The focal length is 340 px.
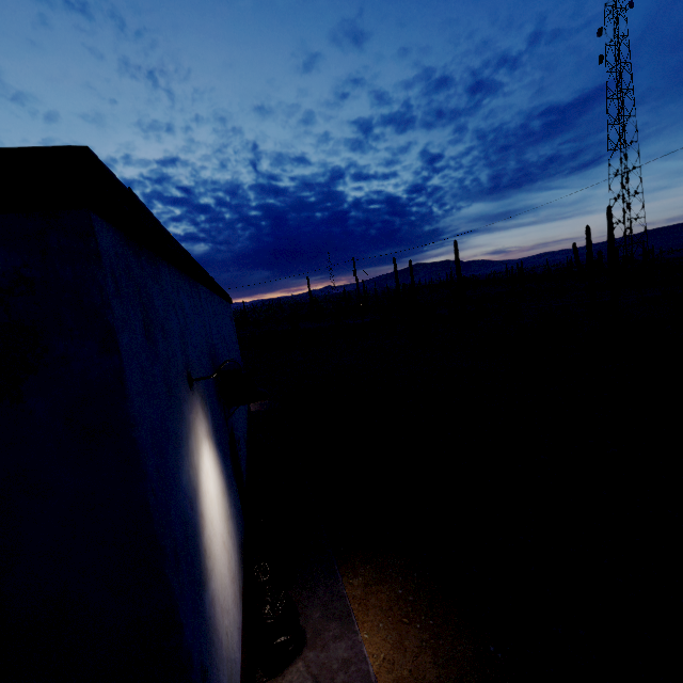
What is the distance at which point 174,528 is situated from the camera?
2.14m

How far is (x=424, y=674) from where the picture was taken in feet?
12.3

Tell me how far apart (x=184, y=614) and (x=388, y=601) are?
3709 millimetres

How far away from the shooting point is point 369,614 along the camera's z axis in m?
4.58

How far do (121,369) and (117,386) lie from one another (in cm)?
9

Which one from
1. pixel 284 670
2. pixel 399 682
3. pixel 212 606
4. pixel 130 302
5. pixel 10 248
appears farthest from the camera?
pixel 284 670

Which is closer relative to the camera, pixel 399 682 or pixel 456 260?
pixel 399 682

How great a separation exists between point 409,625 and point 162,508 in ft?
13.2

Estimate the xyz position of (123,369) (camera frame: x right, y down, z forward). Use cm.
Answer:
(-115, 15, 181)

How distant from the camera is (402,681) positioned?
147 inches

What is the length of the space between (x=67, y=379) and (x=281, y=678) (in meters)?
4.34

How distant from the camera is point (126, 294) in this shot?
80.7 inches

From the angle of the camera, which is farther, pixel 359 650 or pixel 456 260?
pixel 456 260

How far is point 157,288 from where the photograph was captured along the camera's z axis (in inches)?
110

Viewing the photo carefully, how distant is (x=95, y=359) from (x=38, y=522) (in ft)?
2.90

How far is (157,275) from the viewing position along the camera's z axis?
2.88 metres

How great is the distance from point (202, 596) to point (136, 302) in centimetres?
214

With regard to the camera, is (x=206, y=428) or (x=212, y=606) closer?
(x=212, y=606)

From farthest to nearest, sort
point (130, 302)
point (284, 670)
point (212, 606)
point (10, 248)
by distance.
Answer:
point (284, 670), point (212, 606), point (130, 302), point (10, 248)

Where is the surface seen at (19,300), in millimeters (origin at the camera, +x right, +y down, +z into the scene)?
(-1572, -201, 1669)

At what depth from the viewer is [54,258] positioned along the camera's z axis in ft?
5.56

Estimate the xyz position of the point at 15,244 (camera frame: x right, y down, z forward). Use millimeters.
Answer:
(-1575, -466, 1649)

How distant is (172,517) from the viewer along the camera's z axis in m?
2.14
